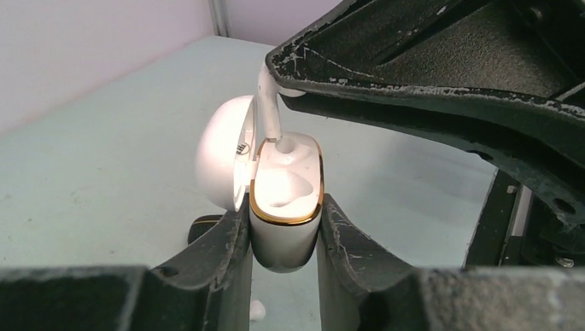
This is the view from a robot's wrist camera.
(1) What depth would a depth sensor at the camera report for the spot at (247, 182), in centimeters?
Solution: 11.5 cm
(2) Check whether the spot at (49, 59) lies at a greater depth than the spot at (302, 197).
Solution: Yes
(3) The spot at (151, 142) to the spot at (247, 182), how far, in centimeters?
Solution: 48.7 cm
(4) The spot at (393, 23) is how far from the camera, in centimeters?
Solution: 11.7 cm
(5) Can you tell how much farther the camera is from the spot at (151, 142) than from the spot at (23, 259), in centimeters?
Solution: 15.8 cm
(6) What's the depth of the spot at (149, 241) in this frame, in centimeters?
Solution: 40.8 cm
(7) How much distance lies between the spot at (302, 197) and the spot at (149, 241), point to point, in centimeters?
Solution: 34.5 cm
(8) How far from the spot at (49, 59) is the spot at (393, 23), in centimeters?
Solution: 70.3 cm
